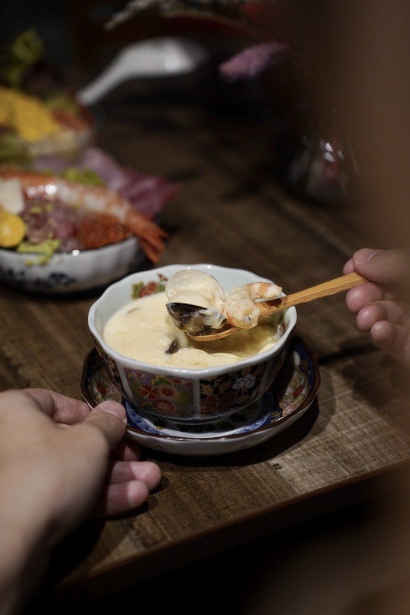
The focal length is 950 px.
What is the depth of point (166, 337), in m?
0.53
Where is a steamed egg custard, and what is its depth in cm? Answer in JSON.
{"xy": [171, 342], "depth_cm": 52.8}
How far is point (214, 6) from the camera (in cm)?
76.1
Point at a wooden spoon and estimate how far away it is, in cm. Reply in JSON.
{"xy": [286, 304], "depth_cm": 52.5}
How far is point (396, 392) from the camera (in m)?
0.58
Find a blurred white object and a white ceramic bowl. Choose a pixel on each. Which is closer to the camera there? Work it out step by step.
Blurred white object: pixel (146, 64), depth ≈ 95.7 cm
White ceramic bowl: pixel (187, 382), depth ≈ 48.7 cm
Depths: 48.7 < 95.7
Closer: white ceramic bowl
